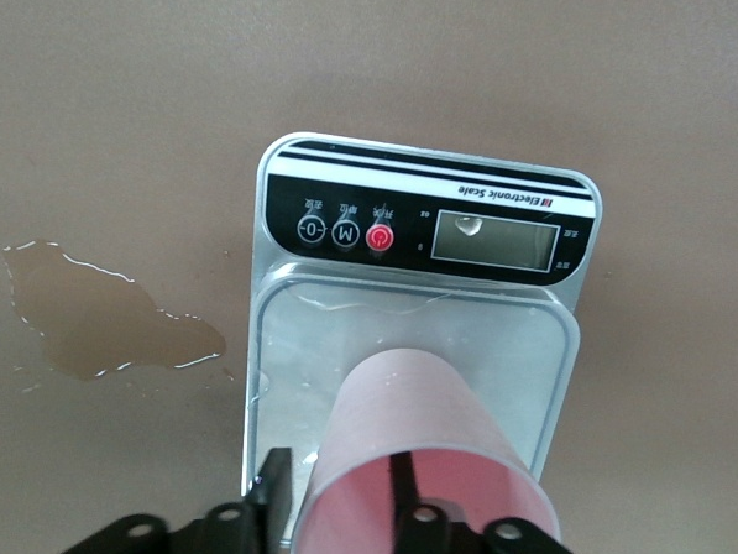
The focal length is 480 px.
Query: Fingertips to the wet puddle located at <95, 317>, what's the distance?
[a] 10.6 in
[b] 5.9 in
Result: b
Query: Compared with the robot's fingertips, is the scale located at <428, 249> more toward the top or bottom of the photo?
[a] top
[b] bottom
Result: a
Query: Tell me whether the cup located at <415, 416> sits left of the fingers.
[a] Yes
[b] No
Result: b
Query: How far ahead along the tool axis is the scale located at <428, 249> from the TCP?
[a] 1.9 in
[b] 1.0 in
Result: a
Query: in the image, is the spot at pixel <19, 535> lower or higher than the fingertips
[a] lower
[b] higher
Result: a
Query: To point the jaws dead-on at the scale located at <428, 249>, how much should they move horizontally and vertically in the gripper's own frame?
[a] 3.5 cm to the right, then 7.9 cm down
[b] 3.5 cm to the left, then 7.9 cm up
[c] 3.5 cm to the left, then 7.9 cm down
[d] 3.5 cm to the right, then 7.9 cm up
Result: d
